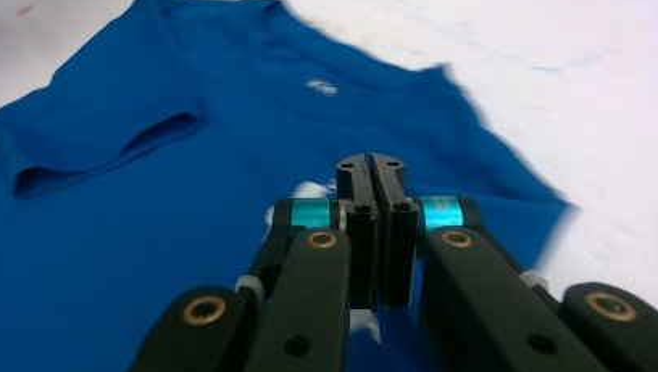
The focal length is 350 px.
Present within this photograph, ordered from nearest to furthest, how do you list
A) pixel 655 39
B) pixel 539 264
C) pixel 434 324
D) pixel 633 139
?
pixel 434 324 → pixel 539 264 → pixel 633 139 → pixel 655 39

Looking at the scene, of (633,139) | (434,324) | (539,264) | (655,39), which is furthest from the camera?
(655,39)

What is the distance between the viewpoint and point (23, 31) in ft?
0.903

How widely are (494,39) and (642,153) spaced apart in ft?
0.329

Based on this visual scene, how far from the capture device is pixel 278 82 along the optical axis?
0.698 feet

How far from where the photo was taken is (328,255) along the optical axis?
6.9 cm

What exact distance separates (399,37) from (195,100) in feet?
0.437

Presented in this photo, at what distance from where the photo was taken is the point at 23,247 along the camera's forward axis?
189 mm

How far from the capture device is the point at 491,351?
4.9cm

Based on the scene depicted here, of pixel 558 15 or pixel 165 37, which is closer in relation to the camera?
pixel 558 15

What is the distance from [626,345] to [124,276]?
19.2 centimetres

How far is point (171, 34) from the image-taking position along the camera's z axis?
24.1 centimetres

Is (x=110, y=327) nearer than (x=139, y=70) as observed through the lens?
Yes

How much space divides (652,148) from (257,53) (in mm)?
222

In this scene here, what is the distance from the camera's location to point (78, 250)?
0.605ft

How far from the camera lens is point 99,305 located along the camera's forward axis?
6.70 inches

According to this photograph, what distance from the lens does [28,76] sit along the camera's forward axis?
25.2cm

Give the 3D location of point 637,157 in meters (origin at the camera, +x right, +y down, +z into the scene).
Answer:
(0.151, -0.014, 0.169)

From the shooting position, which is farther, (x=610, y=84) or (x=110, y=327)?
(x=610, y=84)

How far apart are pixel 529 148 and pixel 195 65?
20.6 centimetres

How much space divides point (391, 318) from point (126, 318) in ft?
0.405

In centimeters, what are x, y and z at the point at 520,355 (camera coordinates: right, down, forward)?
(2.5, 2.2, 4.6)

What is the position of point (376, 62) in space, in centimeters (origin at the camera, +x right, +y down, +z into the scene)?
(2.9, -7.5, 21.1)
